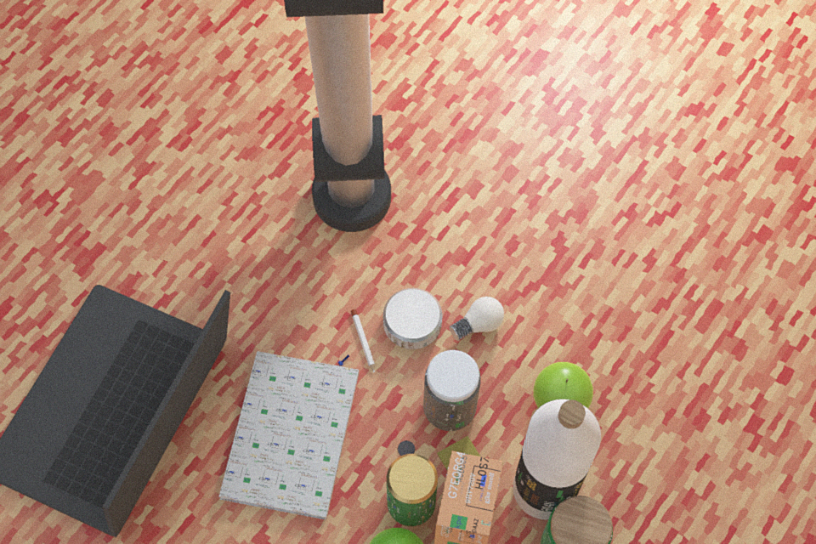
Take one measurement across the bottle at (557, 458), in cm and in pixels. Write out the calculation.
Real span ≈ 8.5 cm
Edge pixels: (522, 449), (589, 468)
Span in pixels = √((589 - 522)² + (468 - 449)²) = 70 px
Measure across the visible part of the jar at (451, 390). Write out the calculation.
Real span ≈ 7.2 cm
Edge pixels: (424, 389), (479, 391)
Span in pixels = √((479 - 424)² + (391 - 389)²) = 55 px
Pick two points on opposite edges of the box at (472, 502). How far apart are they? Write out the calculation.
Real span ≈ 6.5 cm
Edge pixels: (442, 497), (494, 506)
Span in pixels = √((494 - 442)² + (506 - 497)²) = 53 px
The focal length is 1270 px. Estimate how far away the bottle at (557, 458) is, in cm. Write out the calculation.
Depth = focal length · real span / span in pixels = 1270 · 8.5 / 70 = 154.2 cm
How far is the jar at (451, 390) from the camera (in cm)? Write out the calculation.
Depth = focal length · real span / span in pixels = 1270 · 7.2 / 55 = 166.3 cm
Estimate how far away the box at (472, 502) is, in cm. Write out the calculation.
Depth = focal length · real span / span in pixels = 1270 · 6.5 / 53 = 155.8 cm
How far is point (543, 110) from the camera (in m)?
2.013
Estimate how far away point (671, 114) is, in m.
2.011
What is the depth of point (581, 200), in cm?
194.3
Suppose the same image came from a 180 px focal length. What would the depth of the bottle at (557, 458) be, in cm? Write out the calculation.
Depth = focal length · real span / span in pixels = 180 · 8.5 / 70 = 21.9 cm
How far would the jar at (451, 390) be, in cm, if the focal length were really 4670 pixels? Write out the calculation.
Depth = focal length · real span / span in pixels = 4670 · 7.2 / 55 = 611.3 cm
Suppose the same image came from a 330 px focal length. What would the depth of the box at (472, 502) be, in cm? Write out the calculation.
Depth = focal length · real span / span in pixels = 330 · 6.5 / 53 = 40.5 cm
